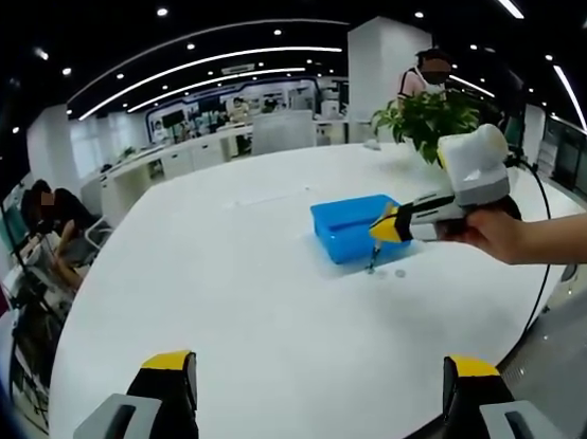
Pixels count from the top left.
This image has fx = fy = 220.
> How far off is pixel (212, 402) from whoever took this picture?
6.9 inches
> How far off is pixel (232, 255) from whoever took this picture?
16.0 inches
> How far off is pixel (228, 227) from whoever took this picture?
19.7 inches
